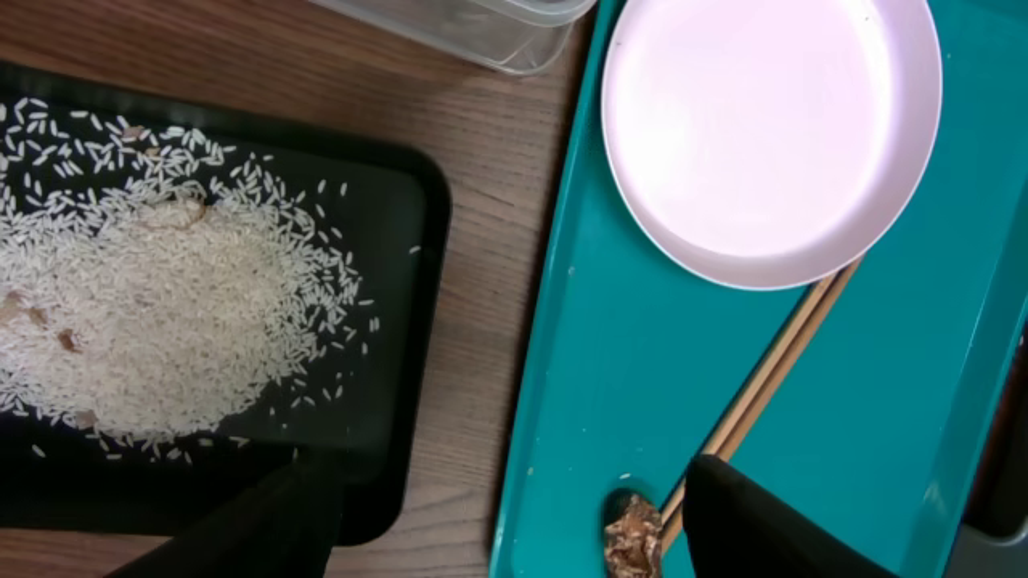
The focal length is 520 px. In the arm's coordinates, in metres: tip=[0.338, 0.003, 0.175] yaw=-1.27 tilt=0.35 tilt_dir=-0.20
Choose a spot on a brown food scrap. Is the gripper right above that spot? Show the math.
Brown food scrap: at (633, 532)
Where the gripper would land: (453, 304)
Offset right in the image: about 0.100 m
Offset up in the image: about -0.130 m
Image right, in the arm's axes = (cos(yaw), sin(yaw)) = (cos(-1.27), sin(-1.27)) = (0.296, -0.955)
Image up, in the arm's axes = (-sin(yaw), cos(yaw)) = (0.955, 0.296)
Move = offset right * image right + offset up * image up = 0.100 * (0.296, -0.955) + (-0.130) * (0.955, 0.296) = (-0.095, -0.134) m
Target = tip + move = (0.338, 0.003) + (-0.095, -0.134) = (0.243, -0.131) m
Length of the move = sqrt((-0.095)^2 + (-0.134)^2) = 0.164 m
Lined up (within 0.02 m)? 0.164 >= 0.02, so no
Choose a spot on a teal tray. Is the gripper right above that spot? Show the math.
Teal tray: at (651, 339)
Where the gripper would land: (453, 304)
Offset right in the image: about 0.110 m
Offset up in the image: about -0.023 m
Image right, in the arm's axes = (cos(yaw), sin(yaw)) = (cos(-1.27), sin(-1.27)) = (0.296, -0.955)
Image up, in the arm's axes = (-sin(yaw), cos(yaw)) = (0.955, 0.296)
Move = offset right * image right + offset up * image up = 0.110 * (0.296, -0.955) + (-0.023) * (0.955, 0.296) = (0.011, -0.112) m
Target = tip + move = (0.338, 0.003) + (0.011, -0.112) = (0.349, -0.109) m
Length of the move = sqrt(0.011^2 + (-0.112)^2) = 0.113 m
Lined up (within 0.02 m)? 0.113 >= 0.02, so no
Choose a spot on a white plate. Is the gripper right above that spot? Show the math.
White plate: at (773, 95)
Where the gripper would land: (453, 304)
Offset right in the image: about 0.170 m
Offset up in the image: about 0.110 m
Image right, in the arm's axes = (cos(yaw), sin(yaw)) = (cos(-1.27), sin(-1.27)) = (0.296, -0.955)
Image up, in the arm's axes = (-sin(yaw), cos(yaw)) = (0.955, 0.296)
Move = offset right * image right + offset up * image up = 0.170 * (0.296, -0.955) + 0.110 * (0.955, 0.296) = (0.155, -0.130) m
Target = tip + move = (0.338, 0.003) + (0.155, -0.130) = (0.493, -0.127) m
Length of the move = sqrt(0.155^2 + (-0.130)^2) = 0.202 m
Lined up (within 0.02 m)? 0.202 >= 0.02, so no
